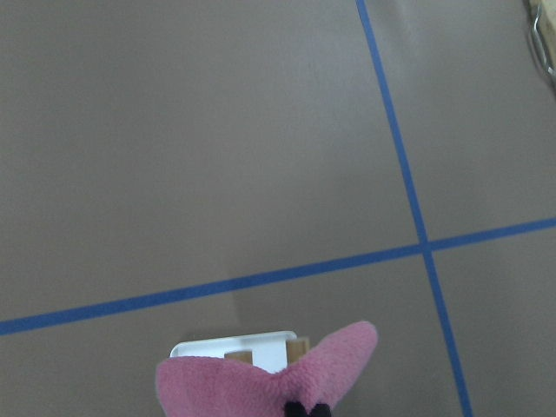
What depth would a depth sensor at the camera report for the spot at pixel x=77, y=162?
0.339m
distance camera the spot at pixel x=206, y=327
0.332m
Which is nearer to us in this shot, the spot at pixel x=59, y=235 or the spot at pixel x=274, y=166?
the spot at pixel x=59, y=235
